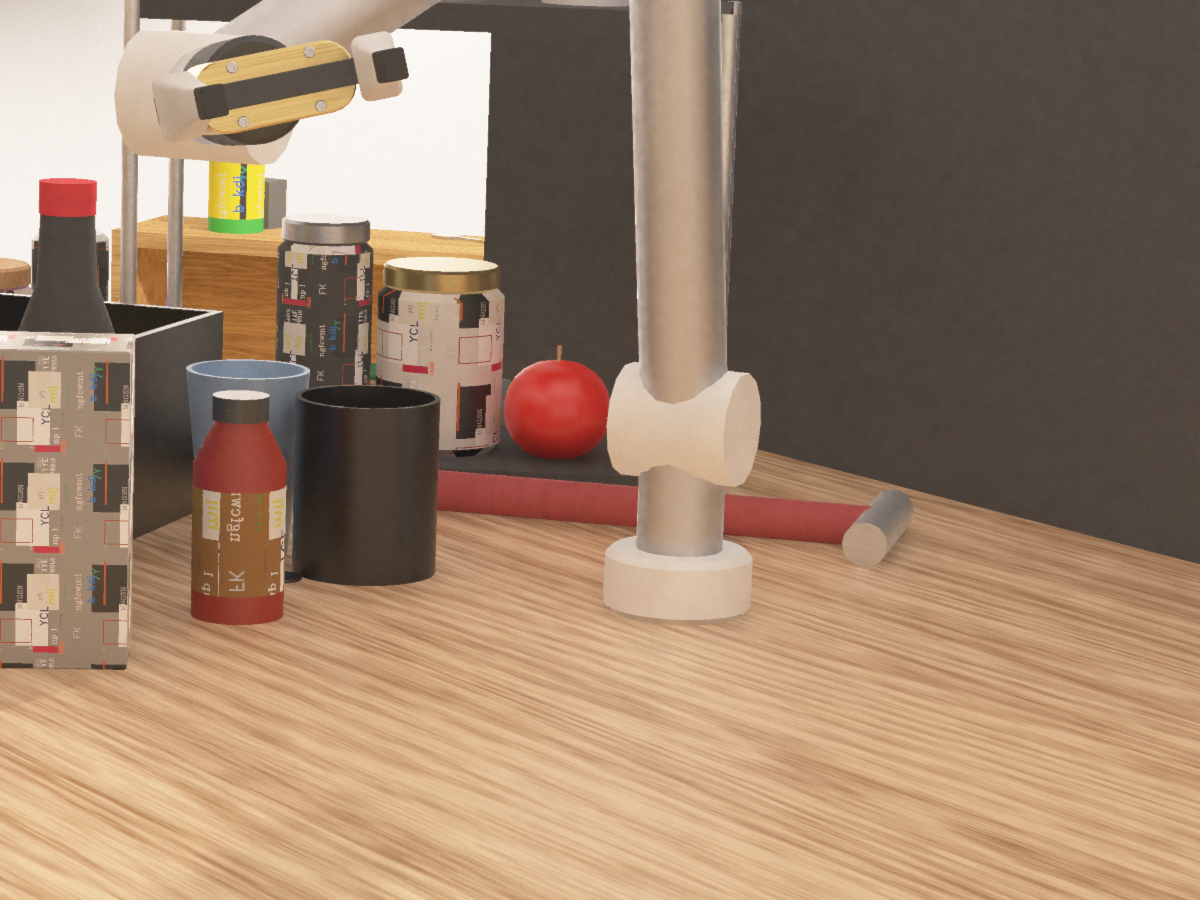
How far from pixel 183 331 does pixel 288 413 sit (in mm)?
131

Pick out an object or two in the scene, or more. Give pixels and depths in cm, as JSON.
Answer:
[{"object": "mug", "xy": [365, 484], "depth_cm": 188.5}, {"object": "jar", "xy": [325, 297], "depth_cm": 219.4}]

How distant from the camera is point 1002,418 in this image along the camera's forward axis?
2.17 meters

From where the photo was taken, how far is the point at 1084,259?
82.52 inches

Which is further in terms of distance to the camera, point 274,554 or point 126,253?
point 126,253

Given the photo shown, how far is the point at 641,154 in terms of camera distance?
178.3 cm

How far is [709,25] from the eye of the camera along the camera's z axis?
69.13 inches

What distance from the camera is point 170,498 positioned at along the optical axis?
2041mm

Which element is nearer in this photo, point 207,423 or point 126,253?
point 207,423

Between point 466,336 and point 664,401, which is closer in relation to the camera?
point 664,401

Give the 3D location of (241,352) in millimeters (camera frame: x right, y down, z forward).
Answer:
(-383, -104, 3617)

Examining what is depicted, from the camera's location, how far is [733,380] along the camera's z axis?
1822 mm

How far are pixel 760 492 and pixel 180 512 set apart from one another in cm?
39.1

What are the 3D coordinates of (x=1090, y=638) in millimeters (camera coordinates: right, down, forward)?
(266, 102, 1837)

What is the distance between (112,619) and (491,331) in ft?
1.84

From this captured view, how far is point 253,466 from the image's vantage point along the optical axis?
5.840 feet

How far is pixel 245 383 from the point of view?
6.308 feet

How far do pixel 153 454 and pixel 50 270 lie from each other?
0.889ft
